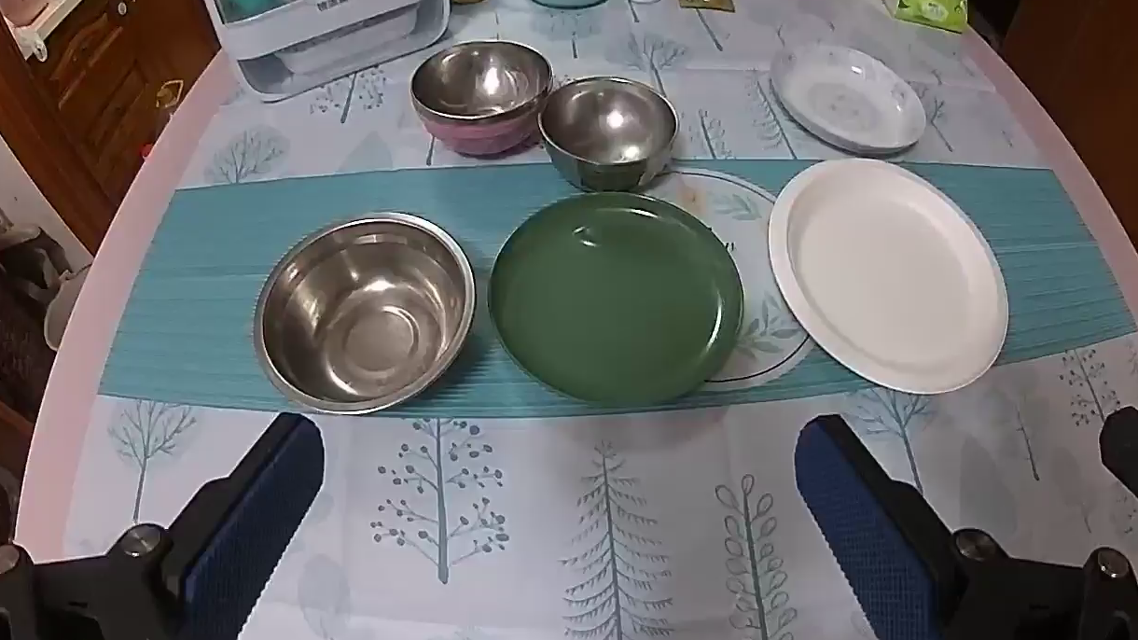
[request] If the arm reached for the image centre instead of the large white plate at <885, 271>, which way would it need to shift to reach the large white plate at <885, 271>, right or left?
[reply] right
[request] Which way does the large white plate at <885, 271> travel if it's shoved inward, toward the photo's middle, right or left?
[reply] left
